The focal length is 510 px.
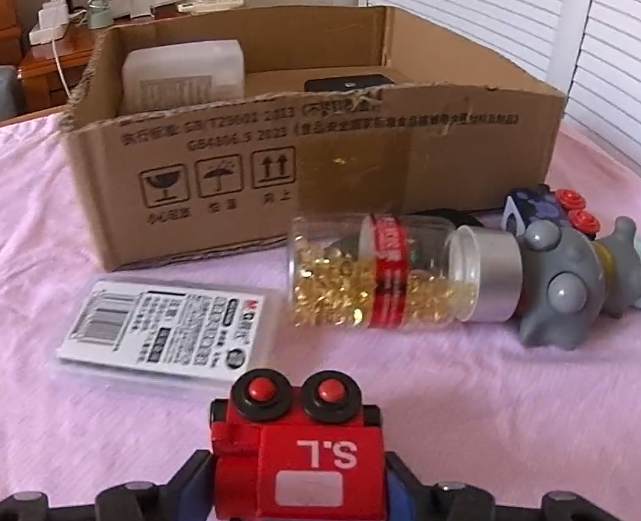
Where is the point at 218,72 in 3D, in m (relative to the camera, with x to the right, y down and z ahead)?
(-0.067, -0.131, 0.328)

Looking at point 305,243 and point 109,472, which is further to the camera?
point 305,243

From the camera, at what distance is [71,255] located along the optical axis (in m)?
0.237

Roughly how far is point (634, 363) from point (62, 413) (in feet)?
0.805

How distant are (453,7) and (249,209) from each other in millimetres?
869

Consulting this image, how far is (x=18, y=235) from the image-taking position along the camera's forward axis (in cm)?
25.2

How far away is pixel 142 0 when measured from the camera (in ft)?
3.144

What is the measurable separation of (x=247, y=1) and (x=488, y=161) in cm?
114.4

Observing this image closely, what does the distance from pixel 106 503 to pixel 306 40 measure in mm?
420

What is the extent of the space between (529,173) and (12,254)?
0.286 meters

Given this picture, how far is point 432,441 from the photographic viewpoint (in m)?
0.167

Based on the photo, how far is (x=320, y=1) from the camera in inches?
49.13

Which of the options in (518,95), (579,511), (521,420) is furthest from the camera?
(518,95)

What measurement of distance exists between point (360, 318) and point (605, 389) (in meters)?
0.111

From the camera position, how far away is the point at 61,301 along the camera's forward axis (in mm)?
213

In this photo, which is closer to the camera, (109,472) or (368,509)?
(368,509)

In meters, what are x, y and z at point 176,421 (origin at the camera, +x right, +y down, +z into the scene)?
(-0.051, 0.056, 0.169)

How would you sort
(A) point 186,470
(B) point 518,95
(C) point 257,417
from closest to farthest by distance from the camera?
(A) point 186,470, (C) point 257,417, (B) point 518,95

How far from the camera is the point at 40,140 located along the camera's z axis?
349 mm

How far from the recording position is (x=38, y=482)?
0.144 meters

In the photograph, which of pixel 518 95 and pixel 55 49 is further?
pixel 55 49

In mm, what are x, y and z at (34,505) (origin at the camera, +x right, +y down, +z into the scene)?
(-54, 44, 77)

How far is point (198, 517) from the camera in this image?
4.20 inches
